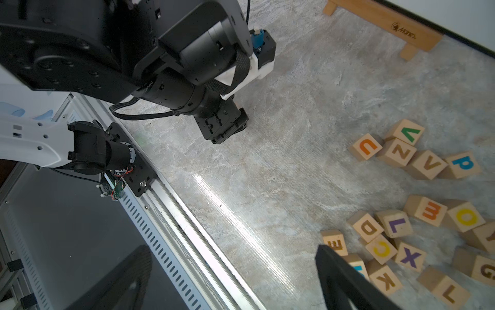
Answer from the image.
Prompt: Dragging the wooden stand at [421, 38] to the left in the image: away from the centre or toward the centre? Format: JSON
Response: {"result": "toward the centre"}

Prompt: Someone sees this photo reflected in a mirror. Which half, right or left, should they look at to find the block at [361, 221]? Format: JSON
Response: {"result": "left"}

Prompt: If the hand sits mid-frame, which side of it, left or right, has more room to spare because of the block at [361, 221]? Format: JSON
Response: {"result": "left"}

